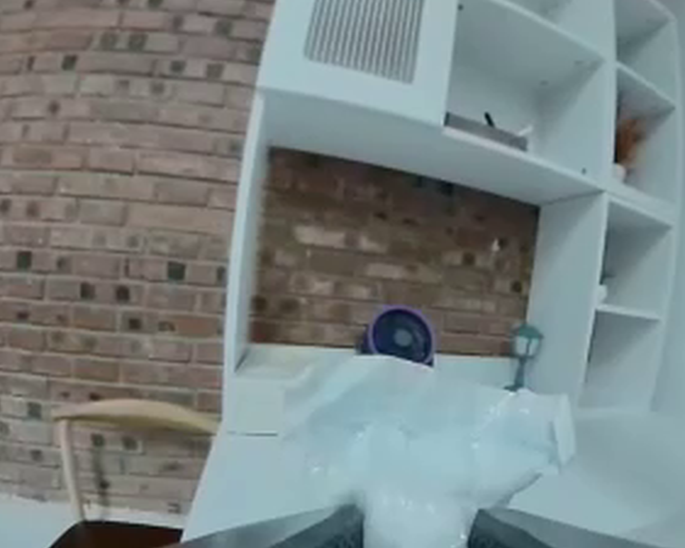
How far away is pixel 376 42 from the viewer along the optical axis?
0.571 meters

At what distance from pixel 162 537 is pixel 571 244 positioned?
1130mm

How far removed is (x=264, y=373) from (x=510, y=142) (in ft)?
2.154

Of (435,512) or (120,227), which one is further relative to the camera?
(120,227)

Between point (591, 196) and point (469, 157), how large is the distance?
0.308m

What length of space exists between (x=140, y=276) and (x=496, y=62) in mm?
980

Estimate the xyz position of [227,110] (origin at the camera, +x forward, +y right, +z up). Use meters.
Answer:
(0.839, -0.270, 0.380)

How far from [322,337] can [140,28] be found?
2.869ft

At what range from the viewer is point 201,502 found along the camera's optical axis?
321mm

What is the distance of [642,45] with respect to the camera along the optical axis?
0.836 meters

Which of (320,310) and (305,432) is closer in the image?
(305,432)

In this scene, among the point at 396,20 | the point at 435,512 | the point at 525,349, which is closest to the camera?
the point at 435,512

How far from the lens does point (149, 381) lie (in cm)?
81.1

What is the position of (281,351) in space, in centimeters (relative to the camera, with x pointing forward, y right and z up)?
(74.1, -12.6, -15.6)

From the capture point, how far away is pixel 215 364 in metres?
0.841

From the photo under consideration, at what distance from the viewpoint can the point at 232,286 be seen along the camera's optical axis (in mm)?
549

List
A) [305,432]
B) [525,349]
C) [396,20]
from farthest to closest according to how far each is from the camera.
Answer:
[525,349] > [396,20] > [305,432]

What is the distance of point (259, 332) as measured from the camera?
851 millimetres

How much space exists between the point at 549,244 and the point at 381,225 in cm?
42.7

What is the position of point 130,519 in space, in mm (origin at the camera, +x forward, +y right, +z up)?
(751, -553, -584)

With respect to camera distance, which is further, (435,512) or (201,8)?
(201,8)

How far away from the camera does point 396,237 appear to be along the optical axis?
910 mm

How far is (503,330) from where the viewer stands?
97.4cm
